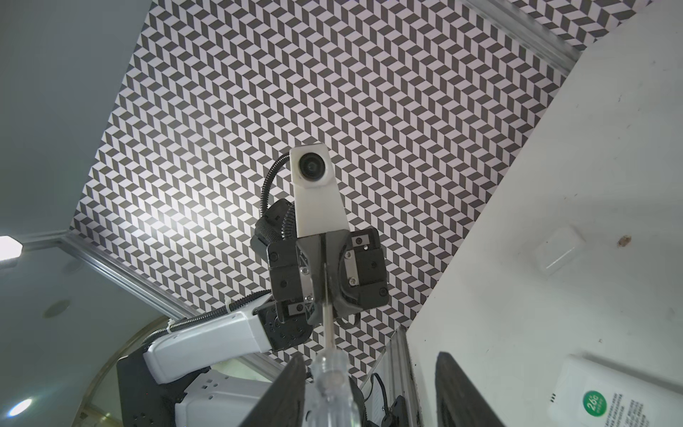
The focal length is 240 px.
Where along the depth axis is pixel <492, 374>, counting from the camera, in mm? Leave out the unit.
280

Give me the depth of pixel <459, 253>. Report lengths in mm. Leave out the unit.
510

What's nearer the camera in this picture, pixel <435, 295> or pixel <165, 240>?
pixel <435, 295>

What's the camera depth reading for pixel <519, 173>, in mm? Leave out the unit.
420

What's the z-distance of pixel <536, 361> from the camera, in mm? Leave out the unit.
236

